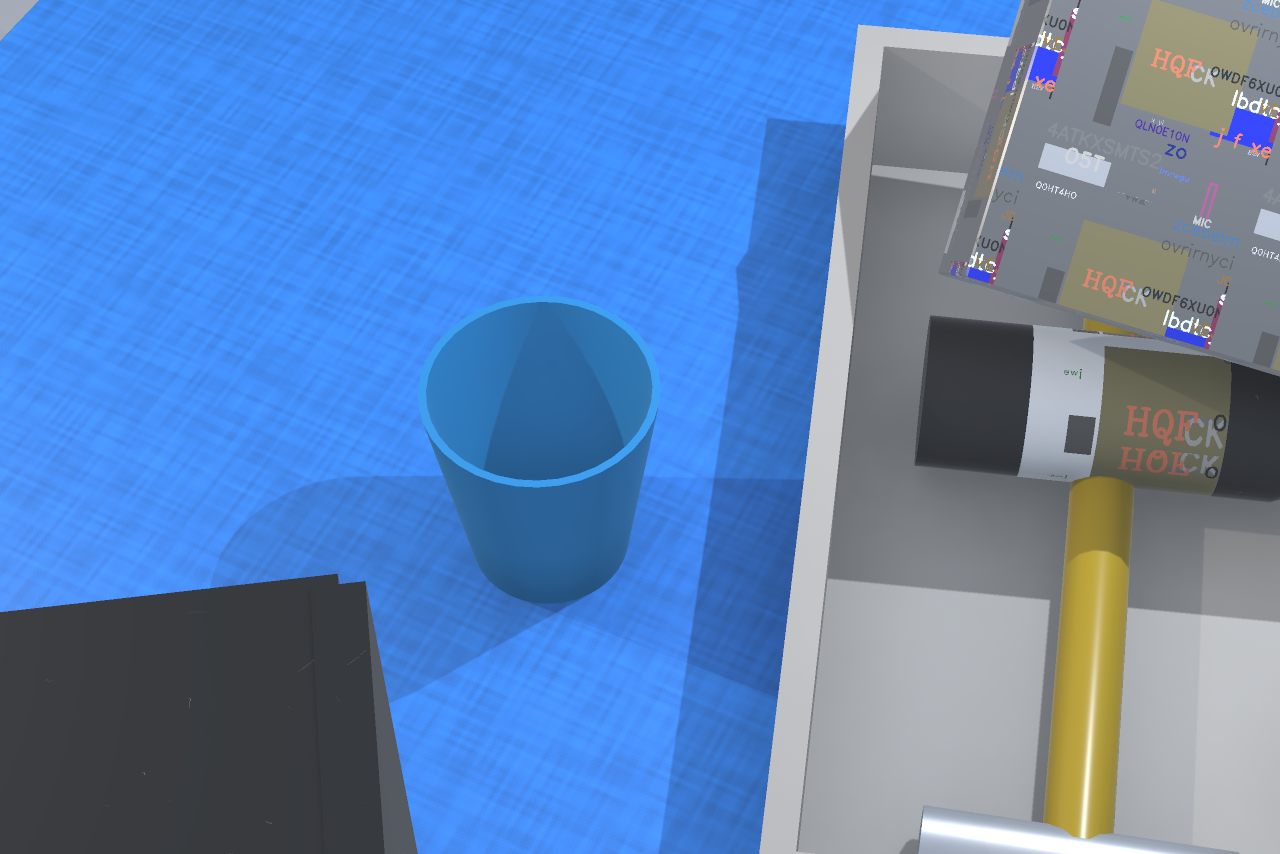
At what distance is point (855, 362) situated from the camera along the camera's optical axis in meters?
0.980

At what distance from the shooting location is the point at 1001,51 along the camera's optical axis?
98.7 centimetres

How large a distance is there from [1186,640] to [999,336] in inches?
5.35

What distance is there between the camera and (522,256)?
3.351 ft

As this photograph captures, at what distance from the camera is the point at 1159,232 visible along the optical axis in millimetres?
828

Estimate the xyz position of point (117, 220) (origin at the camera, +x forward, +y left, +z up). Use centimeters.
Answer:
(103.7, 23.0, 9.1)

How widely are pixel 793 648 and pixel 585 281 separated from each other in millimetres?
255

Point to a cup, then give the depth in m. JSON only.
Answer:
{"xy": [542, 424], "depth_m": 0.925}

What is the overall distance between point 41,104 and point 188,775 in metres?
0.597

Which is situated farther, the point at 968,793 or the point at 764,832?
the point at 968,793

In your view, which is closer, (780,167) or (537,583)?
(537,583)

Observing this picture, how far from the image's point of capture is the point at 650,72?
42.85 inches

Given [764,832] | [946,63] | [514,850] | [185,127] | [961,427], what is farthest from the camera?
[185,127]

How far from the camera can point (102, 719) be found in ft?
1.855

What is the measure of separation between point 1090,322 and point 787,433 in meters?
0.133

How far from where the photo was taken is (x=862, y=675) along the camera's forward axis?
889 mm

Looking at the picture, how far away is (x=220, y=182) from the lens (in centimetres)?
105.0

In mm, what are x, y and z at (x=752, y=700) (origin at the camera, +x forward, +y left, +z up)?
(886, -42, -103)
